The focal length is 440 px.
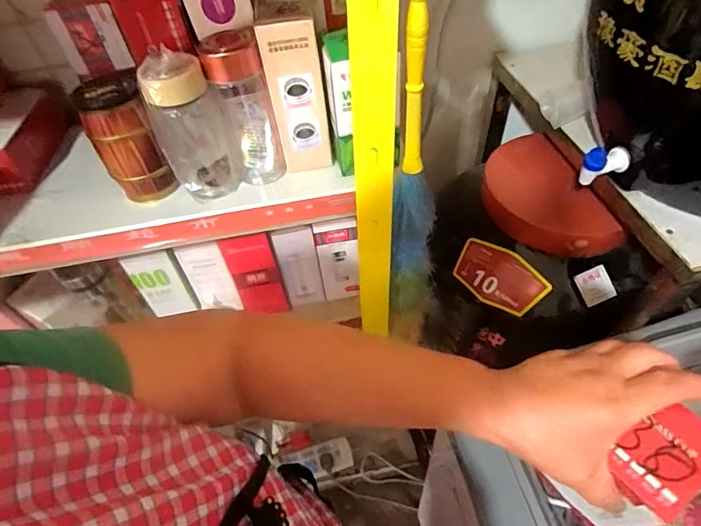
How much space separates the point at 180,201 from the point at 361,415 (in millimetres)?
392

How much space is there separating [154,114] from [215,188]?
0.111 meters

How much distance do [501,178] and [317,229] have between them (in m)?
0.310

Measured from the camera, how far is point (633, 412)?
0.266m

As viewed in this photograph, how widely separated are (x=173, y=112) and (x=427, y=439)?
102.3 centimetres

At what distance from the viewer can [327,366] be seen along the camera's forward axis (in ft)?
1.001

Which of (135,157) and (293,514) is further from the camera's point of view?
(135,157)

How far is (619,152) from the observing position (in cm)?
51.4

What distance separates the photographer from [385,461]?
1.161 meters

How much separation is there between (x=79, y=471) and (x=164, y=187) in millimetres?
423

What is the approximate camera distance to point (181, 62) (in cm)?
44.6

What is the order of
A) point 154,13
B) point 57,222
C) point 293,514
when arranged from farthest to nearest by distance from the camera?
point 57,222, point 154,13, point 293,514

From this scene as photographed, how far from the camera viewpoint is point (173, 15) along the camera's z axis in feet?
1.585

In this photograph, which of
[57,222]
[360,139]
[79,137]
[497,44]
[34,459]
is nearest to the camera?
[34,459]

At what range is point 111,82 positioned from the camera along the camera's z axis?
504 millimetres

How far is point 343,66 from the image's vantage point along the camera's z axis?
1.537 ft

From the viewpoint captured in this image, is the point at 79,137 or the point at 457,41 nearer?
the point at 79,137

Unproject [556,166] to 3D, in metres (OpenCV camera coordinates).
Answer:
(0.322, -0.150, 0.690)

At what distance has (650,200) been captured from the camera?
0.549 meters

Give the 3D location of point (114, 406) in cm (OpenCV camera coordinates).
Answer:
(-12.3, 7.4, 22.9)

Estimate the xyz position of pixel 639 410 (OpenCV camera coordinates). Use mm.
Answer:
(175, 89, 267)

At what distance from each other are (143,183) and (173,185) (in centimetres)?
3.6
